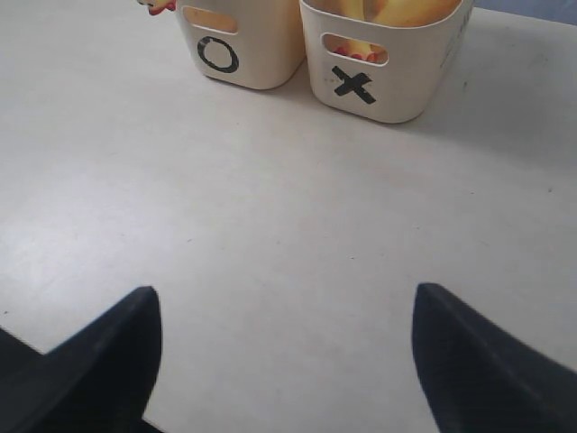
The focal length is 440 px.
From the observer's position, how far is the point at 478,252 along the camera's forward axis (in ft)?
1.464

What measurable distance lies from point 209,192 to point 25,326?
0.746ft

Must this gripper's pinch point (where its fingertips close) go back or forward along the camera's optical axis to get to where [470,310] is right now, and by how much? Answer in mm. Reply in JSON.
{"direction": "back", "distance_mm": 19}

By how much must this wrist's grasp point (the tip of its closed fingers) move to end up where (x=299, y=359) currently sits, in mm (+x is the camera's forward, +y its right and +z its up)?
(281, 12, -113)

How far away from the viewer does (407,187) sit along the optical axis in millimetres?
499

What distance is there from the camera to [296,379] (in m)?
0.392

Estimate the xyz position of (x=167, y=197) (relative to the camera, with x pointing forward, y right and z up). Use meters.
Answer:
(0.521, -0.140, 0.001)

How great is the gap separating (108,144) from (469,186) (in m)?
0.445

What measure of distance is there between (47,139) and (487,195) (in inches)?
21.74

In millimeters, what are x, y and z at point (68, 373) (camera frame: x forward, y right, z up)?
(76, -37, -30)

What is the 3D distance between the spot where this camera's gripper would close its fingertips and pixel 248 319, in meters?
0.320

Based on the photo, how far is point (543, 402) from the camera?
0.066 meters

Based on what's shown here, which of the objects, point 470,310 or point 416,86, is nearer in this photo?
point 470,310

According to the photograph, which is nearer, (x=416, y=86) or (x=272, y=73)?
(x=416, y=86)

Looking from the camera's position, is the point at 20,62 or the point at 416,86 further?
the point at 20,62

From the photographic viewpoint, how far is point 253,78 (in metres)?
0.593

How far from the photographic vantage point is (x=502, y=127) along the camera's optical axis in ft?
1.765

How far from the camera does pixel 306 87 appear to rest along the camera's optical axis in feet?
1.999

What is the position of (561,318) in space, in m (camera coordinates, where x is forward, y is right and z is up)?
(0.402, 0.246, -0.108)

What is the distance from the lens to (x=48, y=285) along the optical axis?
468 mm

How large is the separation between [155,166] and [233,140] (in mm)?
102

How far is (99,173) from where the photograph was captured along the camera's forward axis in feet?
1.809

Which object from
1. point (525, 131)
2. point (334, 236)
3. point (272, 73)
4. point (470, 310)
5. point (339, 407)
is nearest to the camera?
point (470, 310)

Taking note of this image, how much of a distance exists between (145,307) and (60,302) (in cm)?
40.8

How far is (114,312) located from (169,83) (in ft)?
1.925

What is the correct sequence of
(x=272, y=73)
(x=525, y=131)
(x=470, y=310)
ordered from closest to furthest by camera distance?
(x=470, y=310), (x=525, y=131), (x=272, y=73)

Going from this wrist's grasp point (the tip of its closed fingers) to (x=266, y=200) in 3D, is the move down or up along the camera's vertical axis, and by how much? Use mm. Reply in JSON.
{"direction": "up", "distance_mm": 29}
